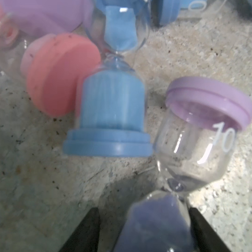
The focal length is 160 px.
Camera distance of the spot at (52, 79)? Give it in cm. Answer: That's 7.6 cm.
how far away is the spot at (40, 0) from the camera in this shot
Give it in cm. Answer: About 9.0 cm from the camera.
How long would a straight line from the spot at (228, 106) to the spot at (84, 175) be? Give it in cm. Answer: 9.2 cm or so.
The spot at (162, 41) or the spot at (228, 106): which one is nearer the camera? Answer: That would be the spot at (228, 106).
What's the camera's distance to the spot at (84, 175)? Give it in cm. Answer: About 10.7 cm.
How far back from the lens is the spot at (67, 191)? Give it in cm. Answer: Roughly 10.7 cm from the viewpoint.
